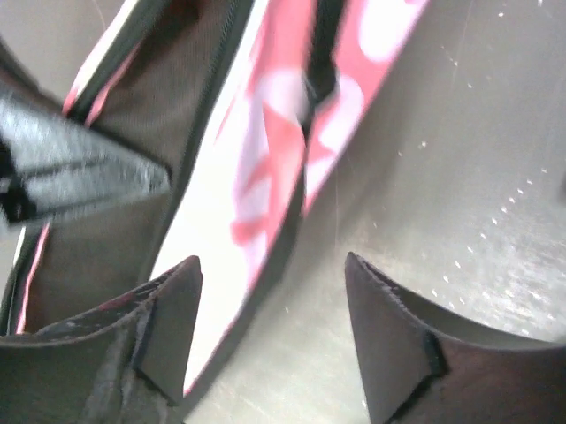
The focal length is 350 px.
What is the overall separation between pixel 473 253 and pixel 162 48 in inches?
10.19

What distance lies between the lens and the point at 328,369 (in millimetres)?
331

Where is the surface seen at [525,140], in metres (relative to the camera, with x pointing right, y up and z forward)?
(0.178, 0.055, 0.251)

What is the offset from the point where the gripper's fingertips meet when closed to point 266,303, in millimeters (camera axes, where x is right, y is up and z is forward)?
(-13, -70, 205)

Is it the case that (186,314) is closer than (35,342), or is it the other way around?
(35,342)

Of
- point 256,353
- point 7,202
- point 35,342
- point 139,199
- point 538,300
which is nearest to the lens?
point 35,342

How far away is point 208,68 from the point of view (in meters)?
0.17

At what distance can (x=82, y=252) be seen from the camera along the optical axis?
0.21m

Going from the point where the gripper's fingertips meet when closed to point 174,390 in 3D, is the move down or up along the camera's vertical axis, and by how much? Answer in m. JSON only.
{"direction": "down", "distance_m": 0.037}

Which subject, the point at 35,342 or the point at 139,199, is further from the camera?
the point at 139,199

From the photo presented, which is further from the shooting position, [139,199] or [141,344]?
[139,199]

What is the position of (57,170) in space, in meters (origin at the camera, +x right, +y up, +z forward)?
(-0.112, 0.022, 0.170)

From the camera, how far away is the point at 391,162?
29.2cm

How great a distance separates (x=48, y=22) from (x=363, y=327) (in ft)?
1.85

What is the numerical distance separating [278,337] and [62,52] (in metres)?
0.46

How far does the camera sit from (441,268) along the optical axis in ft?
0.93

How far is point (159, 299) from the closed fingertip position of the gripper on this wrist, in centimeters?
6.2

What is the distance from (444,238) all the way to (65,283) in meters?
0.28

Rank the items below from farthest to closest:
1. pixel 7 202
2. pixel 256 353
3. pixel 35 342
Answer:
pixel 256 353
pixel 7 202
pixel 35 342

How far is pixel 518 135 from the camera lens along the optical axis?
25.3cm

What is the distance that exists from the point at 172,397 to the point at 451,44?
298mm

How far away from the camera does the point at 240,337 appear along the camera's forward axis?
37.2cm

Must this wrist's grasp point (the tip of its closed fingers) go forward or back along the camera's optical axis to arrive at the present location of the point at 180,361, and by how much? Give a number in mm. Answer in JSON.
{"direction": "back", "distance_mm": 32}

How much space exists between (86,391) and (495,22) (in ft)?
1.06

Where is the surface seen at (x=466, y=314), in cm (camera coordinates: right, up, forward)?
(14.8, -8.1, 27.7)

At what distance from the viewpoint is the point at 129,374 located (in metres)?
0.08

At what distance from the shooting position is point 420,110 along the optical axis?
0.918 feet
